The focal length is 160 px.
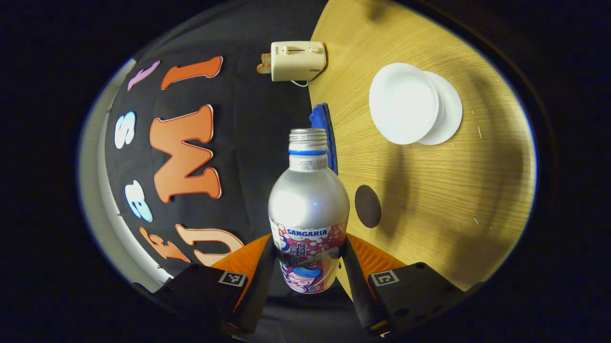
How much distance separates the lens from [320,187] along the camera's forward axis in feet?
0.30

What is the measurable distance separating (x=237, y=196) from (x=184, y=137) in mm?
347

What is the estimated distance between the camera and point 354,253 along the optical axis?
0.313 ft

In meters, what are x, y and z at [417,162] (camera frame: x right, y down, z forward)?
(0.140, -0.016, 0.152)

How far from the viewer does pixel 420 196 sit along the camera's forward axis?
152mm

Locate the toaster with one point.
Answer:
[298,60]

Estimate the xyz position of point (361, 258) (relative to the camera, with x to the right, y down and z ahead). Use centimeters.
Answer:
(4.0, 6.8, 8.8)

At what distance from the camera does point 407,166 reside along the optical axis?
17.0 cm

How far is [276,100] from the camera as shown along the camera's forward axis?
53.2cm

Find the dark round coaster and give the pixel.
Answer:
(367, 206)

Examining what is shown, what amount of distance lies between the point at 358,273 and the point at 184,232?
0.74 m

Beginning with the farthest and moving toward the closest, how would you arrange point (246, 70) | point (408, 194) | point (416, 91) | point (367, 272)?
point (246, 70), point (408, 194), point (416, 91), point (367, 272)

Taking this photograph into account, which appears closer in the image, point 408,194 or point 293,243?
point 293,243

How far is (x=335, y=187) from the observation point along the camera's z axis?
9.8cm

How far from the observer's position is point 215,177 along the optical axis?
0.49 meters

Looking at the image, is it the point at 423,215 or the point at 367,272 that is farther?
the point at 423,215

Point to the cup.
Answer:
(405, 104)

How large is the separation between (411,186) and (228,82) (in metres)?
0.69

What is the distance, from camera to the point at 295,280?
0.11m

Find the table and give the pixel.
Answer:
[443,199]
